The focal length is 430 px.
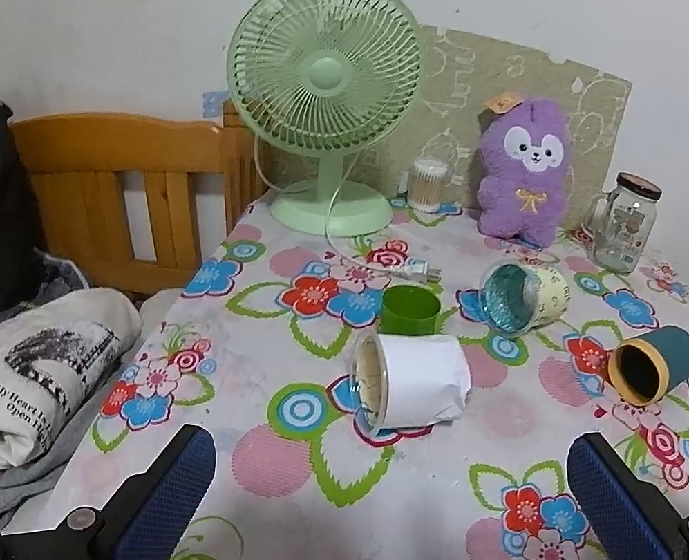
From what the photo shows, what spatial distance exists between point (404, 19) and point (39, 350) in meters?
0.57

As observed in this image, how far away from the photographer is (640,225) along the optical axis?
0.49 meters

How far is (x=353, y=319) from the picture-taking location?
0.41 m

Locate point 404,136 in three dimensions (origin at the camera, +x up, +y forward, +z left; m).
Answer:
(0.226, 0.639, -0.091)

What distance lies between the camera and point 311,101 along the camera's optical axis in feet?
1.39

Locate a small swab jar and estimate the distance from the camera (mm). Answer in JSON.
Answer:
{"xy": [429, 184], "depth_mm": 623}

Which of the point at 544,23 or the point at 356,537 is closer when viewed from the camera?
the point at 356,537

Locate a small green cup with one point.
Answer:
(411, 309)

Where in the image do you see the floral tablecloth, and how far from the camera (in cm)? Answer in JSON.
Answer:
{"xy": [426, 523], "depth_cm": 23.4}

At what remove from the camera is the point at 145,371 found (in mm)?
328

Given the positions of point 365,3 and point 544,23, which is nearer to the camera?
point 365,3

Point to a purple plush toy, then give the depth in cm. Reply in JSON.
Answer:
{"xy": [526, 171], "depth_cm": 54.1}

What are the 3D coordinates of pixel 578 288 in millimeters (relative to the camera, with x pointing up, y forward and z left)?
(-8, 492, -302)

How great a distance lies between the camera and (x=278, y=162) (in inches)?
27.01

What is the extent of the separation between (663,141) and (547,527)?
67.0 cm

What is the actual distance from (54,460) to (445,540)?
41.0cm

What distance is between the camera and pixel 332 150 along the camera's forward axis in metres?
0.48

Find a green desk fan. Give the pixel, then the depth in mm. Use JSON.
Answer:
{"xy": [325, 101], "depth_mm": 423}

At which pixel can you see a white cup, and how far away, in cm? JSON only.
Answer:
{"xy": [412, 386], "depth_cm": 26.2}

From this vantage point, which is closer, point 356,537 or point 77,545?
point 77,545

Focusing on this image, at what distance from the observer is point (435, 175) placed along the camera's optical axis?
2.016 ft

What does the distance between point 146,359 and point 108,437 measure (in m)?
0.09

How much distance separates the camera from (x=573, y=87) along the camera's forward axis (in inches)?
21.57
